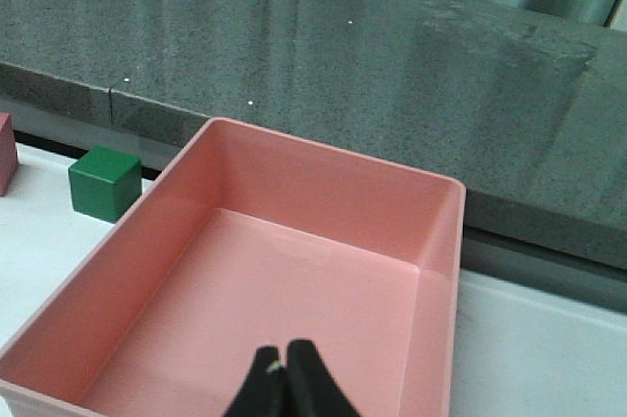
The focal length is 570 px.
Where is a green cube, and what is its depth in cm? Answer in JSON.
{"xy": [105, 176], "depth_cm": 52.6}
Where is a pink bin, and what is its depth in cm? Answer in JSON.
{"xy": [273, 238], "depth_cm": 55.7}
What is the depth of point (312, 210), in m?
0.55
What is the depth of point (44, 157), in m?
0.62
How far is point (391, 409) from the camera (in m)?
0.42
